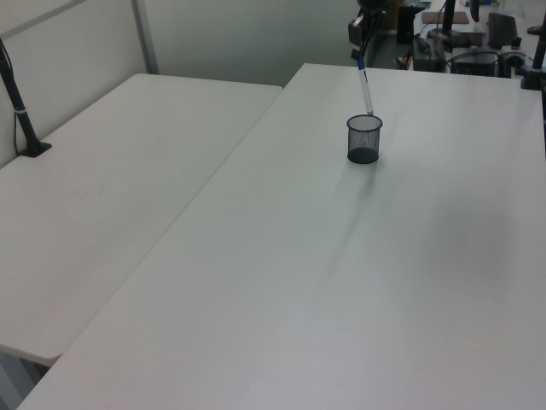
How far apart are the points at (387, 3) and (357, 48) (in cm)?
11.6
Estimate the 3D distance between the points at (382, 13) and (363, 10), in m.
0.095
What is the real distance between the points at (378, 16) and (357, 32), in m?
0.070
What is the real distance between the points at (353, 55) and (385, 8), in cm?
12.8
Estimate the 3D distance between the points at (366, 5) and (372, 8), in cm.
1.4
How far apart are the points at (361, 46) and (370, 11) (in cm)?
8.6
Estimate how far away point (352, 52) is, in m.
1.182
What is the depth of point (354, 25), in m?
1.101
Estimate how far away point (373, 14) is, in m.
1.121
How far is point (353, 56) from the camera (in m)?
1.188
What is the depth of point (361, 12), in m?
1.104
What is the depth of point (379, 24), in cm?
117.6
